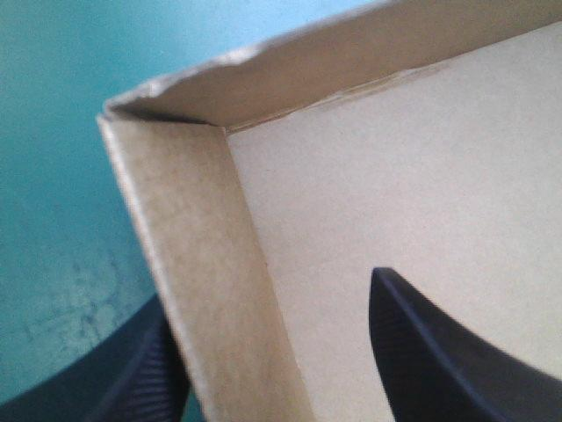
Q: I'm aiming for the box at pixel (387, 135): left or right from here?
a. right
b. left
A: a
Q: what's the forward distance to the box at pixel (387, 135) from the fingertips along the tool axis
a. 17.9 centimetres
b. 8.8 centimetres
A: b
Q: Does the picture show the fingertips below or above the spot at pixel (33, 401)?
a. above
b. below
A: a
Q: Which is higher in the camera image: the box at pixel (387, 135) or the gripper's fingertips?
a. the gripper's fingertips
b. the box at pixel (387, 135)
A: b
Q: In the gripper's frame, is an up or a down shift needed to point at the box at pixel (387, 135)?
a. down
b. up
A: b
